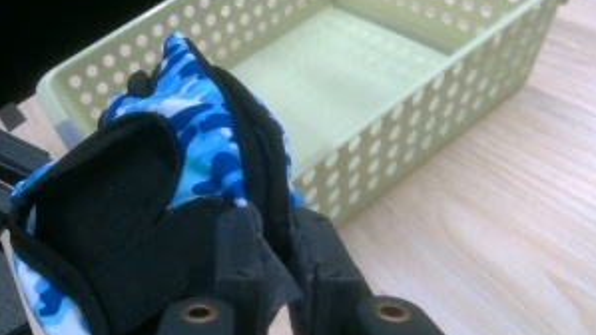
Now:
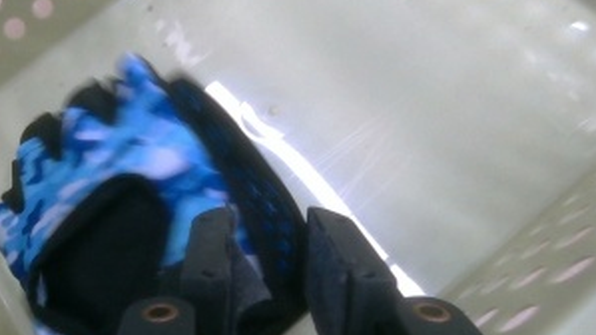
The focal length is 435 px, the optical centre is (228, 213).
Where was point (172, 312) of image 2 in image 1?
on the gripper
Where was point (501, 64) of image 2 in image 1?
[399, 80]
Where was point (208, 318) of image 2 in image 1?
on the gripper
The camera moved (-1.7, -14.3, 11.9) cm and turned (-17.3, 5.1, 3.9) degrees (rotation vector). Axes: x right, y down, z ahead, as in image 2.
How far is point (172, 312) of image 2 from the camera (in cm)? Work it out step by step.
In image 1: it moves with the camera, so can't triangulate
Estimated depth ≈ 7.3 cm
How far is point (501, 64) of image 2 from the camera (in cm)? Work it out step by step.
In image 1: (399, 80)
Lens distortion: small
Without the rotation = (399, 80) rotated by (17.3, -5.1, -3.9) degrees = (363, -88)
Shift in y = -88 - 64 = -152 px
Pixels from centre = -88 - 213 = -301 px
Depth = (focal length * move down - pixels from centre * move ahead) / shift = (435 * (-14.3) - (-301) * 11.9) / (-152) = (-6220.5 - (-3581.9)) / (-152) = -2638.6 / (-152) = 17.4 cm
